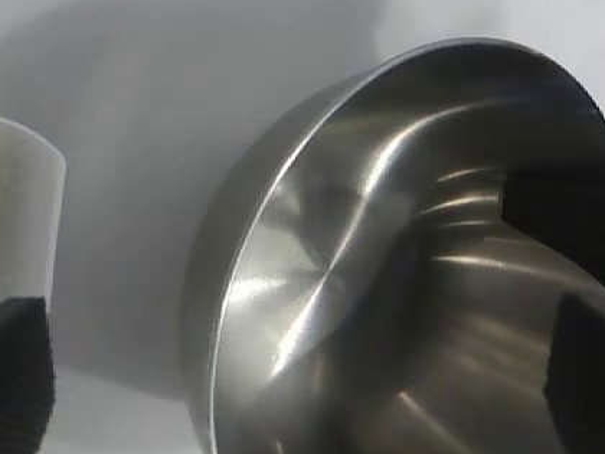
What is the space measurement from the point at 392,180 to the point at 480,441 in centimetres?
11.8

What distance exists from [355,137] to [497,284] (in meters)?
0.094

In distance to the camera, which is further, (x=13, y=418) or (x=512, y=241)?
(x=512, y=241)

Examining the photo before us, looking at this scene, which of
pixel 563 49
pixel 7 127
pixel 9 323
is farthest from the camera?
pixel 563 49

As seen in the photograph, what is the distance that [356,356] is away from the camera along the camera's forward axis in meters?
0.348

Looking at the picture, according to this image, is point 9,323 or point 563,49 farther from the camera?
point 563,49

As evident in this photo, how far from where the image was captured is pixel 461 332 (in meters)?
0.346

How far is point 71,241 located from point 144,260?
3.2cm

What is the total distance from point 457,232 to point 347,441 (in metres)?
0.105

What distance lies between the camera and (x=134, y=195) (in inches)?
12.21

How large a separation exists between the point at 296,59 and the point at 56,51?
4.23 inches

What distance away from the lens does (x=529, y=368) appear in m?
0.327

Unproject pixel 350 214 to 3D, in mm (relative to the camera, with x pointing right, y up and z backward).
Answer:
(22, 6, -341)

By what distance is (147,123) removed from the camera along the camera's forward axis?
0.309m

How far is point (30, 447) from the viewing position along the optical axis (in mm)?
120

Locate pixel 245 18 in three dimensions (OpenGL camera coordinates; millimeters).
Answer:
(-25, 93, -326)

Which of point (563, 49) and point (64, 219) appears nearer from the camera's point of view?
point (64, 219)

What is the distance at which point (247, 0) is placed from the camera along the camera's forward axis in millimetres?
325

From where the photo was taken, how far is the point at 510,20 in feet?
1.313

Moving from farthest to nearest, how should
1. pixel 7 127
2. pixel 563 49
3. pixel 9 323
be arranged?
pixel 563 49
pixel 7 127
pixel 9 323

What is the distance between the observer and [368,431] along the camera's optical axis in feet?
1.099

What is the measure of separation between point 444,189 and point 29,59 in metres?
0.183

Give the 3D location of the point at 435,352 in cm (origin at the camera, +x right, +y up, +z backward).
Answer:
(6.1, -5.7, -34.8)
